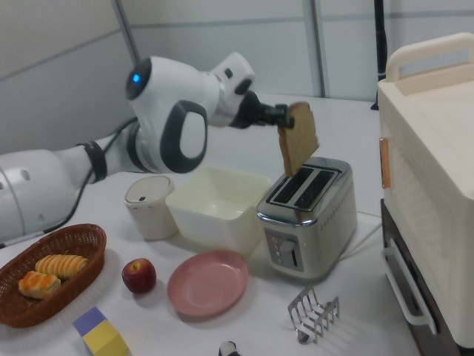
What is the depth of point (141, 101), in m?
0.662
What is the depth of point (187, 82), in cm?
68.7
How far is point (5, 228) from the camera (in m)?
0.518
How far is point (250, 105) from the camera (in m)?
0.791
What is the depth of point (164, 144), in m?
0.669
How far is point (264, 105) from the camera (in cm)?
81.6
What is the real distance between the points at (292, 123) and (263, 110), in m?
0.109
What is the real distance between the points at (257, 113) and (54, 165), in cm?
37.6
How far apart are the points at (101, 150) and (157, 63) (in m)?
0.167
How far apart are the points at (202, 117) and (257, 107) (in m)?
0.144
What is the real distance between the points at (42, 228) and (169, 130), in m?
0.226
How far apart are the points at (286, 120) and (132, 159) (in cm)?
29.3
